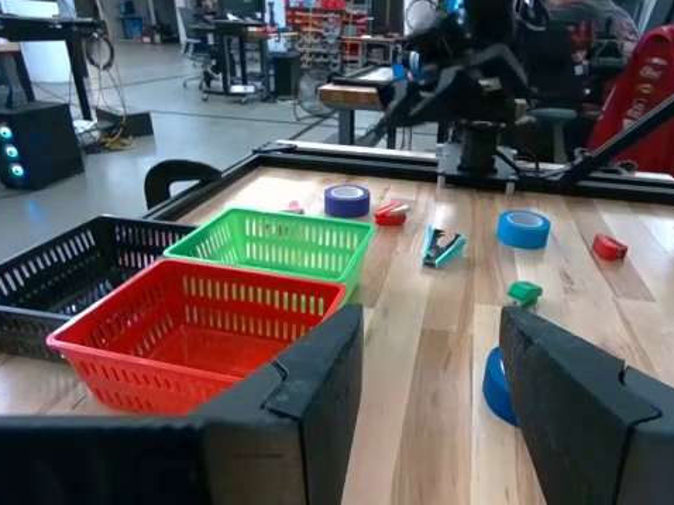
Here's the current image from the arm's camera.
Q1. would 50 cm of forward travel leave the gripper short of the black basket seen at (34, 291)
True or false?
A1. false

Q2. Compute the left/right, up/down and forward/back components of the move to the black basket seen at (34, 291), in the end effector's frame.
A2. Move 30.9 cm to the left, 10.0 cm down and 24.3 cm forward.

